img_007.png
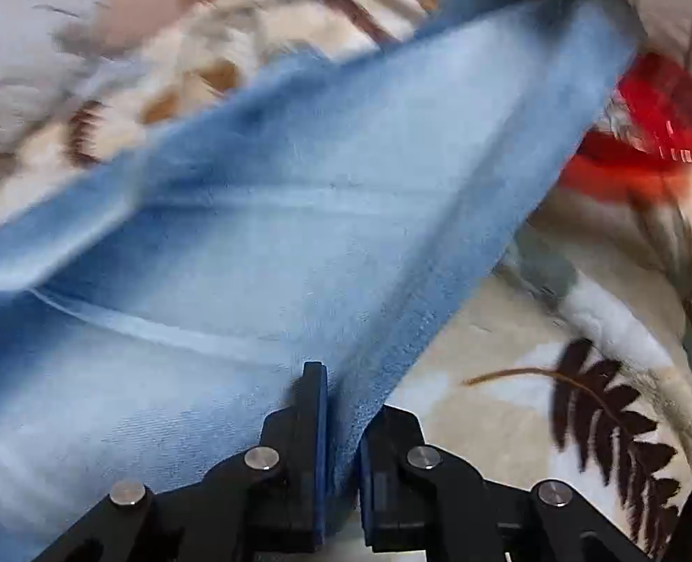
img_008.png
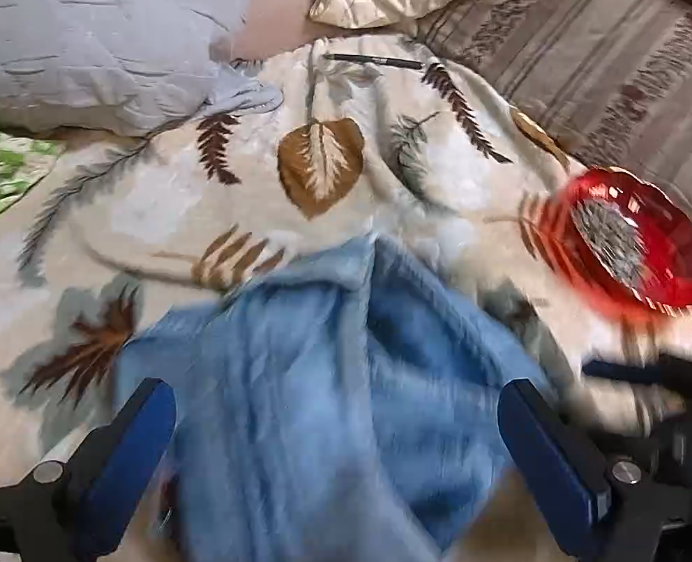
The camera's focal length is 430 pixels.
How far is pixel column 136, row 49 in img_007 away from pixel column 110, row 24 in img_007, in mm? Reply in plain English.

Somewhere around 59mm.

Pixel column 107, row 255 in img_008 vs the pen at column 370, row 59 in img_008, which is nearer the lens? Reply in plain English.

Pixel column 107, row 255 in img_008 is closer to the camera.

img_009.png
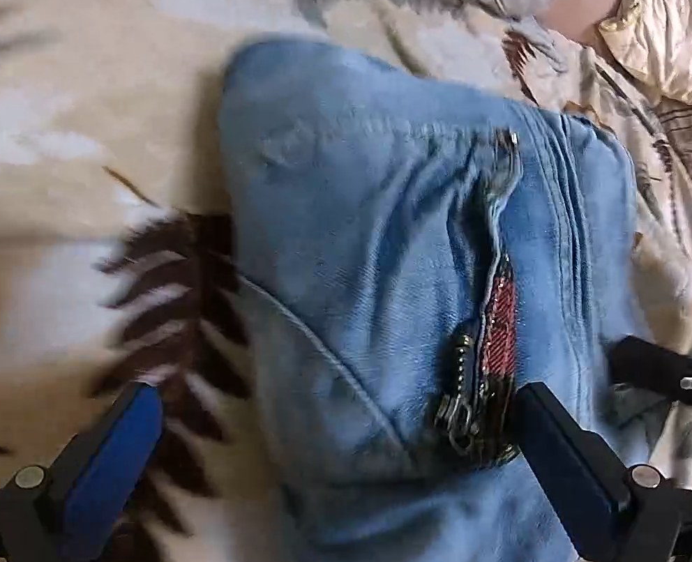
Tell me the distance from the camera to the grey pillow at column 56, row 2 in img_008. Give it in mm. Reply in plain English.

Roughly 308mm.

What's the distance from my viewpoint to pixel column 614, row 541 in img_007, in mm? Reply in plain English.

Around 51mm.

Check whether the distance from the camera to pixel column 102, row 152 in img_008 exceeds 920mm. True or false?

false

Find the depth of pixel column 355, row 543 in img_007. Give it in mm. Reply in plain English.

I'd say 144mm.

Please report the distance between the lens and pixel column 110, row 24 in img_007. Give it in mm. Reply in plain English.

Maybe 441mm.

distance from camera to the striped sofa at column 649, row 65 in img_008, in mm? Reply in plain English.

Its depth is about 431mm.

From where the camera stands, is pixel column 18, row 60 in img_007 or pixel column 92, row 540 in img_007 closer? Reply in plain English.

Pixel column 92, row 540 in img_007.

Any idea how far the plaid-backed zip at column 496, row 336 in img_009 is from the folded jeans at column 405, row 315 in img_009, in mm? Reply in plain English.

roughly 26mm

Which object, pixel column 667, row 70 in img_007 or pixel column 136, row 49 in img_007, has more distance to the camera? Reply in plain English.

Pixel column 136, row 49 in img_007 sits farther back.

